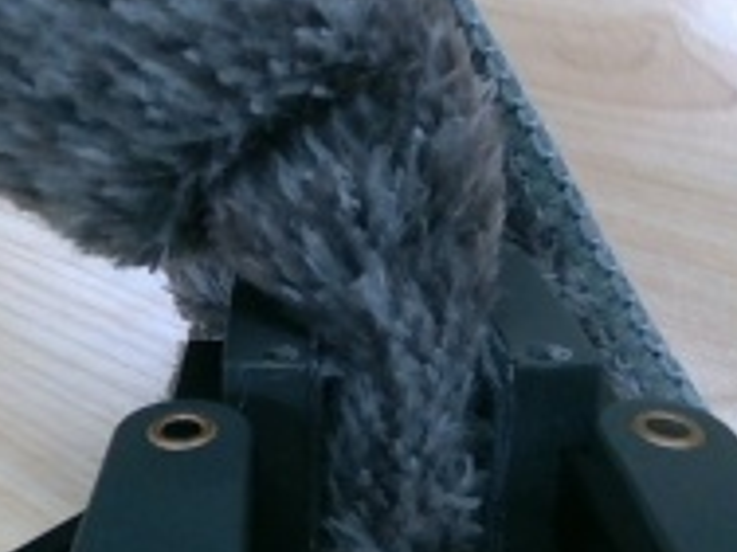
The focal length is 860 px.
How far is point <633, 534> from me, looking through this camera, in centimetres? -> about 6.5 cm
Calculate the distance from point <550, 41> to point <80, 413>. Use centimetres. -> about 12.8 cm
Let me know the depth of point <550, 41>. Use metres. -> about 0.192 m
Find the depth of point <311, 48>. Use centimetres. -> about 7.6 cm
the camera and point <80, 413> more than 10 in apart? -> no
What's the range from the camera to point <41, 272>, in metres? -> about 0.179 m
